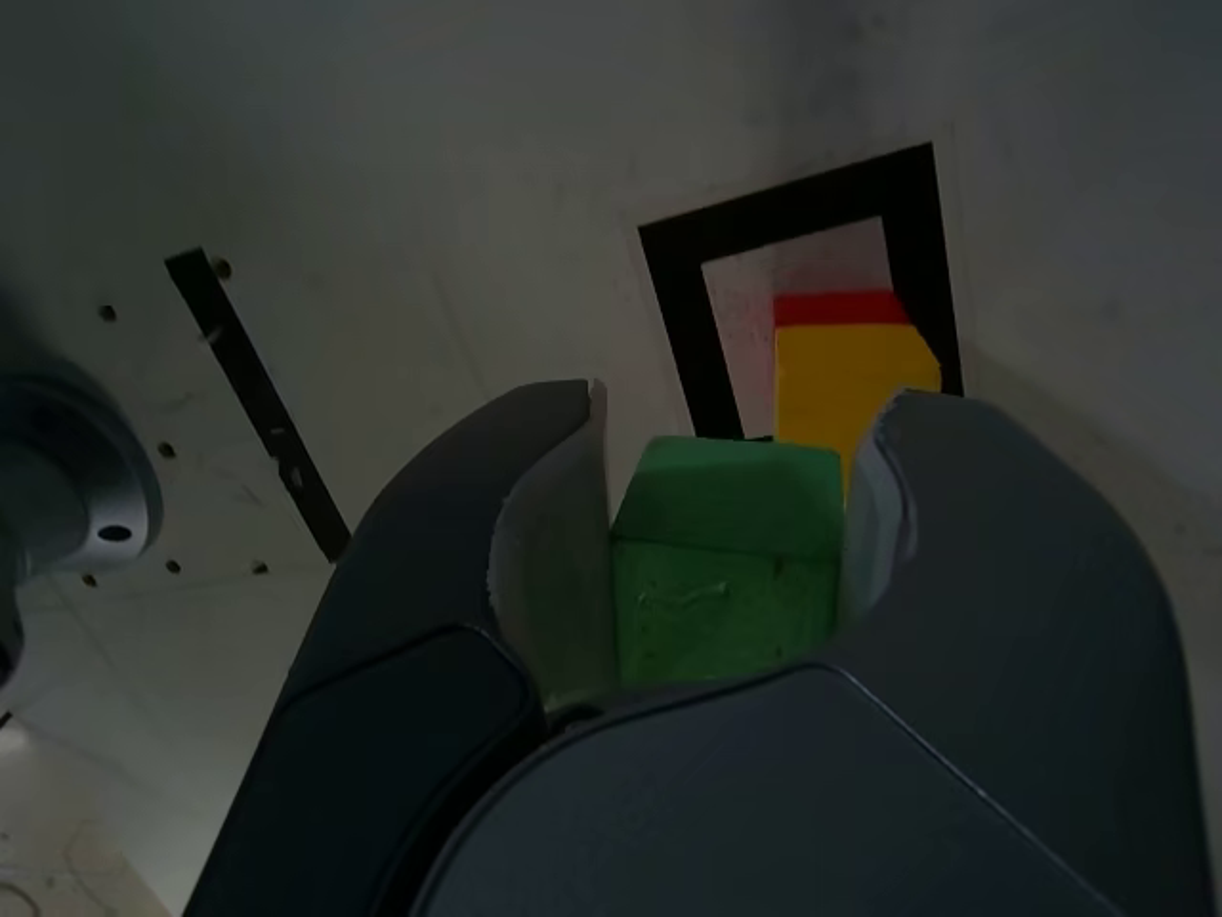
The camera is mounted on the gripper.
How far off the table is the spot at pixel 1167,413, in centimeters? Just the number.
0.0
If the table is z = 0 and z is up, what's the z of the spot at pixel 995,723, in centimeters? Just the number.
22.2
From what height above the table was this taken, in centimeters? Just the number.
26.9
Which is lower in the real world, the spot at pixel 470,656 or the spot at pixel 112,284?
spot at pixel 112,284
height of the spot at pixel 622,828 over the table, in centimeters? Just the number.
23.3
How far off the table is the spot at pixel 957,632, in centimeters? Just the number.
21.4
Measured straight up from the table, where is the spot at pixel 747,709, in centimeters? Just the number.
22.3
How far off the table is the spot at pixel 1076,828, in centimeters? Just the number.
23.0
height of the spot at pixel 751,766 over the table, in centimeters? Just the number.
22.8
